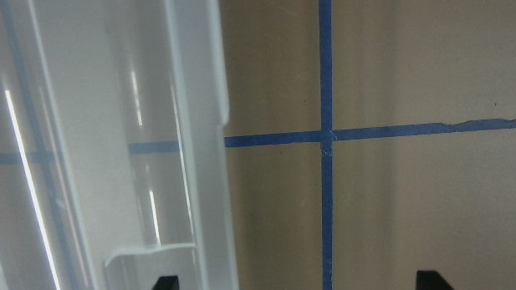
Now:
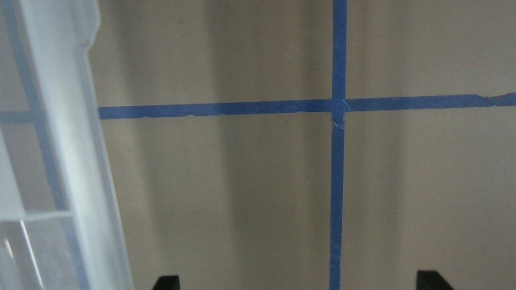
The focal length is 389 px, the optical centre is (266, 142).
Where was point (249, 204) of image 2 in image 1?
[249, 226]
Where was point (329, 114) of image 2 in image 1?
[319, 144]
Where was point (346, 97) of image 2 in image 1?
[333, 128]
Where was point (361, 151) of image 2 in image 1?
[347, 175]
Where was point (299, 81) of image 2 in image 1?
[293, 116]
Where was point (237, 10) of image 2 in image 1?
[238, 57]
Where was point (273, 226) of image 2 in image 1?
[272, 246]
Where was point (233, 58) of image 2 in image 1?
[235, 97]
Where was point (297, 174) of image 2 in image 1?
[292, 197]
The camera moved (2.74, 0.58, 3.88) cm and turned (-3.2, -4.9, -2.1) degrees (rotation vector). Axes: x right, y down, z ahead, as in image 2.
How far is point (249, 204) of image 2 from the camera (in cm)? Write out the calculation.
In image 1: (249, 226)
Lens distortion: small
Corrected for the turn = (249, 226) rotated by (3.2, 4.9, 2.1) degrees = (280, 203)
Disparity in x = 280 - 249 = 31 px
Pixels from centre = 280 - 266 = 14 px
Depth = (focal length * move right - pixels from centre * move ahead) / disparity = (389 * 2.74 - 14 * 3.88) / 31 = (1065.86 - 54.32) / 31 = 1011.54 / 31 = 32.6 cm
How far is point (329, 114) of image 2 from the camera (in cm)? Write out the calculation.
In image 1: (319, 144)
Lens distortion: small
Corrected for the turn = (319, 144) rotated by (3.2, 4.9, 2.1) degrees = (354, 125)
Disparity in x = 354 - 329 = 25 px
Pixels from centre = 354 - 266 = 88 px
Depth = (focal length * move right - pixels from centre * move ahead) / disparity = (389 * 2.74 - 88 * 3.88) / 25 = (1065.86 - 341.44) / 25 = 724.42 / 25 = 29.0 cm
